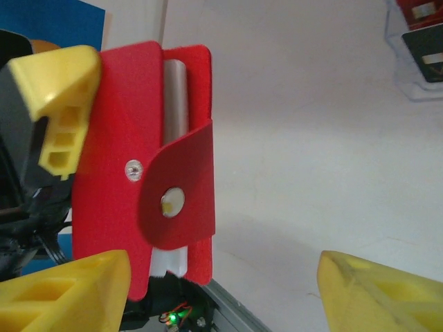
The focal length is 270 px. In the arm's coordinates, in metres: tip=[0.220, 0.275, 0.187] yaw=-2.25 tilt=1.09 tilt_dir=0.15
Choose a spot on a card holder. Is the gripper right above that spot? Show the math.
Card holder: at (117, 207)
Where the gripper would land: (424, 238)
Offset right in the picture ≈ -0.048 m
Offset up in the picture ≈ 0.019 m
Picture right, in the arm's axes = (cos(yaw), sin(yaw)) = (cos(-2.25), sin(-2.25)) = (-0.628, -0.778)
Picture up, in the arm's axes = (-sin(yaw), cos(yaw)) = (0.778, -0.628)
Move = offset right × picture right + offset up × picture up = -0.048 × (-0.628, -0.778) + 0.019 × (0.778, -0.628) = (0.045, 0.025) m
Target = tip + move = (0.220, 0.275) + (0.045, 0.025) = (0.265, 0.300) m
Length of the move = √(0.045² + 0.025²) = 0.051 m
Lined up (within 0.02 m)? 0.051 ≥ 0.02, so no
